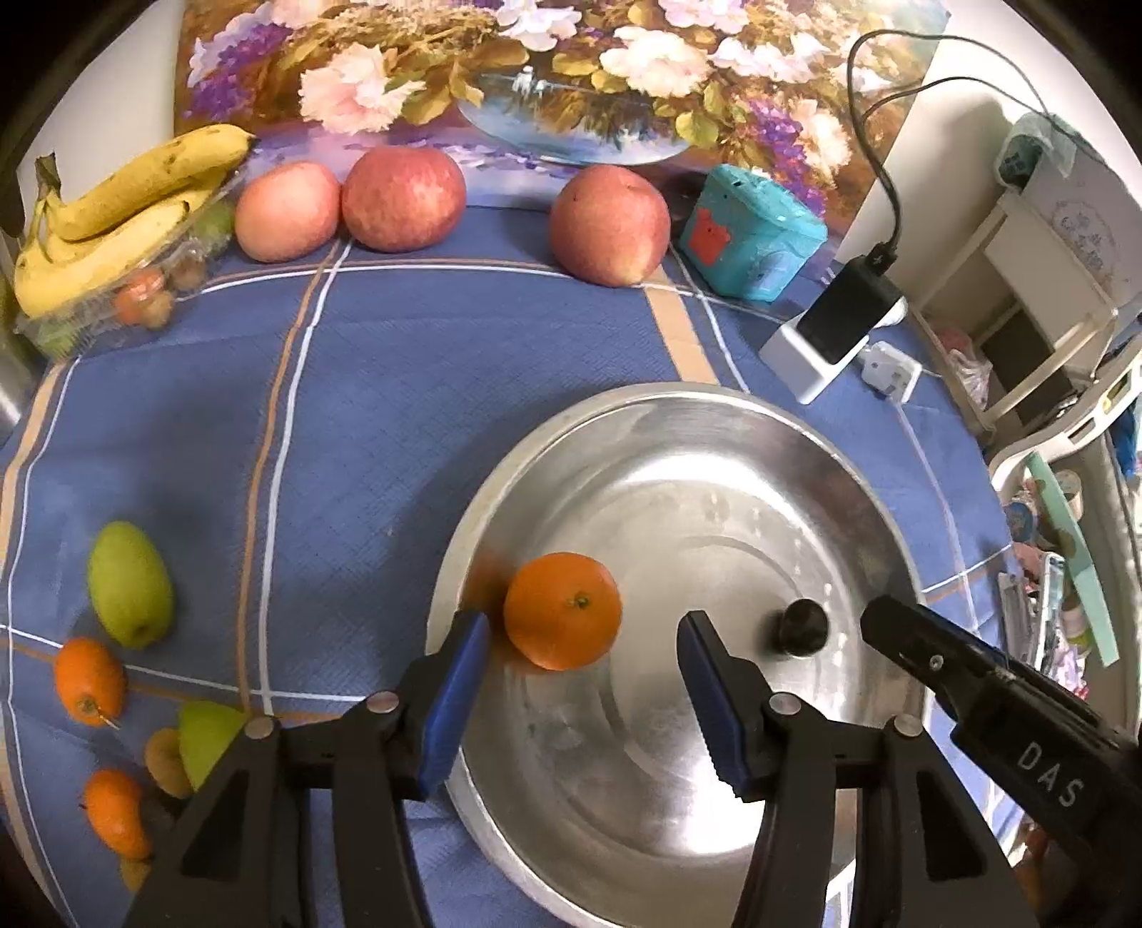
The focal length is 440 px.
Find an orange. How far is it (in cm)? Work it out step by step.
Location: (561, 607)
Endpoints: (503, 611), (621, 611)
Span in the image = 621 - 503 = 118 px
Physical span: about 3.8 cm
Distance = focal length * physical span / span in the image = 440 * 3.8 / 118 = 14.2 cm
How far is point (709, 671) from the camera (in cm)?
9.2
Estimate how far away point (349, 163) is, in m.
0.201
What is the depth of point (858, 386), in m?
0.293
